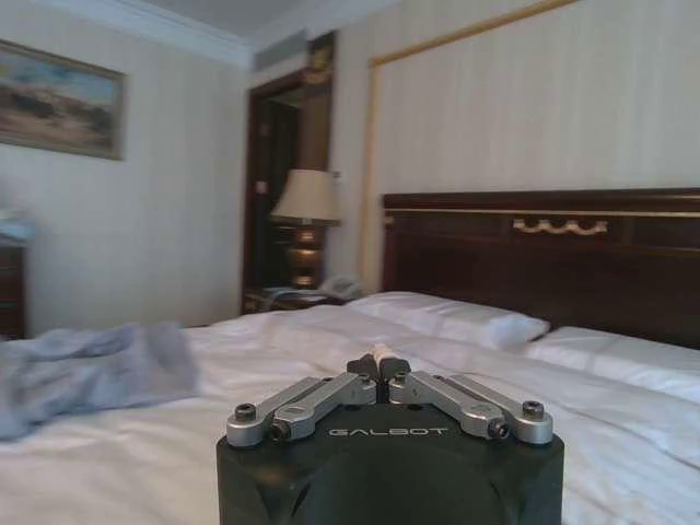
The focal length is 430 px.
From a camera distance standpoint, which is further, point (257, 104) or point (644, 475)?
point (257, 104)

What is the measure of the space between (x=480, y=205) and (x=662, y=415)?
1.252 meters

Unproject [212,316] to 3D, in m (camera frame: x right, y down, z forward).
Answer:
(-1.140, 0.396, 3.551)

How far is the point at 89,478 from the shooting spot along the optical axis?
620 millimetres

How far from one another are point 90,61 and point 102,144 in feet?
1.714

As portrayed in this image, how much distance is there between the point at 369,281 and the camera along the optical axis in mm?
2543

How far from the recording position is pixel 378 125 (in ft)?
8.094

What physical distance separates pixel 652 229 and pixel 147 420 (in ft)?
5.326

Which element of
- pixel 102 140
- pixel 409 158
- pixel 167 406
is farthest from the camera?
pixel 102 140

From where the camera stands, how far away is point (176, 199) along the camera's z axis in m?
3.247

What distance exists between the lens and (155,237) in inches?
125.20

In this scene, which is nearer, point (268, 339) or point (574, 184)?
point (268, 339)

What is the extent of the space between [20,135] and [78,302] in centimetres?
108.6

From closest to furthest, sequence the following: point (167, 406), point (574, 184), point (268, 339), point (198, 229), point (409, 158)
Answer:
point (167, 406) → point (268, 339) → point (574, 184) → point (409, 158) → point (198, 229)

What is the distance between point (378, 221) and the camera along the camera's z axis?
97.62 inches

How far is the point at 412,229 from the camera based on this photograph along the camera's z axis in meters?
2.237

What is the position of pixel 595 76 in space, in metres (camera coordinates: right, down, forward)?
(0.934, -0.737, 1.641)

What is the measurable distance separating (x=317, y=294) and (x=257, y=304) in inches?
13.35

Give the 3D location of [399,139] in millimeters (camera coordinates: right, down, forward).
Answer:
(263, -703, 2352)

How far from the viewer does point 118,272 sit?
3034mm

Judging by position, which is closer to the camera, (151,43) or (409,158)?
(409,158)

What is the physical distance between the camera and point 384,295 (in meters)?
2.045

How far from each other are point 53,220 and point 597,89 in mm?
3078
